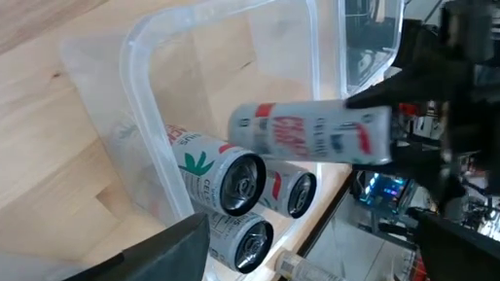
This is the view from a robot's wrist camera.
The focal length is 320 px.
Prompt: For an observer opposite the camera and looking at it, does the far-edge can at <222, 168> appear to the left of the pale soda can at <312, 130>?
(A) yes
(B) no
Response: (B)

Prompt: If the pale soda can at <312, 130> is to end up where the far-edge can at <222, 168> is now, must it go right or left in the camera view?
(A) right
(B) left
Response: (B)

